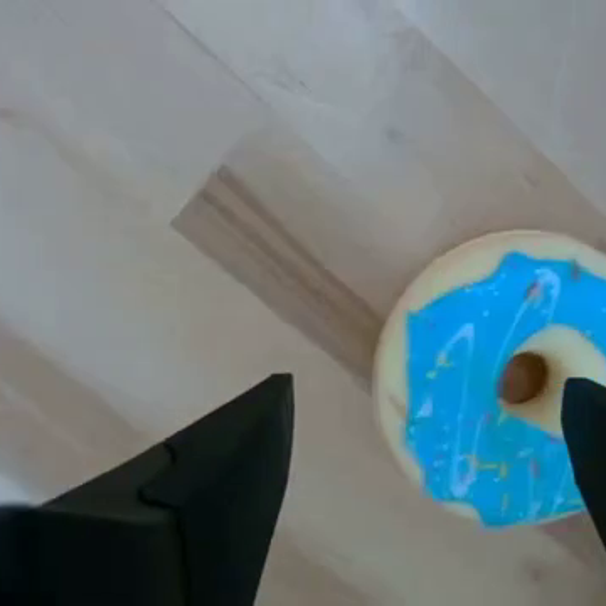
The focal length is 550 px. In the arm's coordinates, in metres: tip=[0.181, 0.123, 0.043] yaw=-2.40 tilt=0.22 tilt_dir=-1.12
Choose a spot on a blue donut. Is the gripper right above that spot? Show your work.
Blue donut: pixel (492, 462)
Spot straight below the gripper: (412, 357)
Gap right in the picture ≈ 0.022 m
Gap up in the picture ≈ -0.029 m
Picture right, in the arm's axes = (cos(yaw), sin(yaw)) = (cos(-2.40), sin(-2.40)) = (-0.737, -0.675)
Picture up, in the arm's axes = (-sin(yaw), cos(yaw)) = (0.675, -0.737)
Move = gap right * picture right + gap up * picture up = 0.022 * (-0.737, -0.675) + (-0.029) * (0.675, -0.737) = (-0.036, 0.007) m
Target = tip + move = (0.181, 0.123) + (-0.036, 0.007) = (0.145, 0.130) m
Distance to move = sqrt((-0.036)^2 + 0.007^2) = 0.037 m
Lined up (within 0.02 m)? 0.037 >= 0.02, so no
